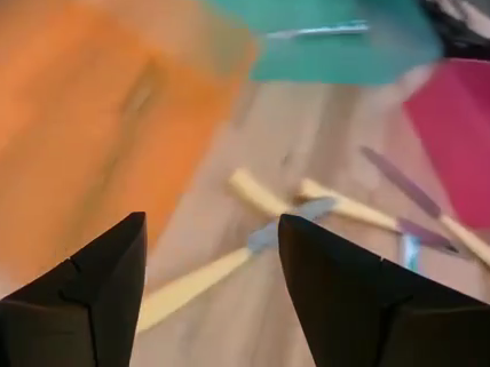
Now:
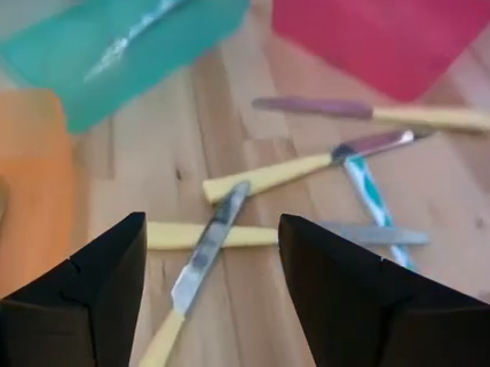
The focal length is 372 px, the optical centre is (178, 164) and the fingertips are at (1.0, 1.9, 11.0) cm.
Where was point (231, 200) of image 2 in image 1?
[315, 205]
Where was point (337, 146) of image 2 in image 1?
[403, 220]
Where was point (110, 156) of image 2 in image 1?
[246, 108]
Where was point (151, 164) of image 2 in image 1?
[271, 138]
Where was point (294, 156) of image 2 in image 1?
[372, 206]
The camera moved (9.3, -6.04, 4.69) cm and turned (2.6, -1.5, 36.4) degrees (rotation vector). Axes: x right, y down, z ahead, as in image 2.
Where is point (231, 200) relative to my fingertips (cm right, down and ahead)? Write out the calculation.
Same point in image 1: (315, 205)
Lens distortion: small
Without the rotation = (315, 205) rotated by (-2.6, 1.5, -36.4) degrees = (328, 128)
Disparity in x = 328 - 231 = 97 px
Pixels from centre = 328 - 178 = 150 px
Depth = (focal length × move right - pixels from centre × move ahead) / disparity = (372 × 9.3 - 150 × 4.69) / 97 = (3459.6 - 703.5) / 97 = 2756.1 / 97 = 28.4 cm
Right of the camera = (x - centre x) × depth / focal length = (231 - 178) × 28.4 / 372 = 4.0 cm
Down from the camera = (y - centre y) × depth / focal length = (200 - 164) × 28.4 / 372 = 2.7 cm
From the fingertips = (right, down, depth) - fingertips = (4.0, 2.7, 28.4) - (1.0, 1.9, 11.0) = (3.0, 0.8, 17.4) cm
Is that point where the fingertips would close? no
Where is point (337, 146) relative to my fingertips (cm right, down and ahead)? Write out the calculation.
Same point in image 1: (403, 220)
Lens distortion: small
Without the rotation = (403, 220) rotated by (-2.6, 1.5, -36.4) degrees = (410, 87)
Disparity in x = 410 - 337 = 73 px
Pixels from centre = 410 - 178 = 232 px
Depth = (focal length × move right - pixels from centre × move ahead) / disparity = (372 × 9.3 - 232 × 4.69) / 73 = (3459.6 - 1088.08) / 73 = 2371.52 / 73 = 32.5 cm
Right of the camera = (x - centre x) × depth / focal length = (337 - 178) × 32.5 / 372 = 13.9 cm
Down from the camera = (y - centre y) × depth / focal length = (146 - 164) × 32.5 / 372 = -1.6 cm
From the fingertips = (right, down, depth) - fingertips = (13.9, -1.6, 32.5) - (1.0, 1.9, 11.0) = (12.9, -3.5, 21.5) cm
Is that point where the fingertips would close? no
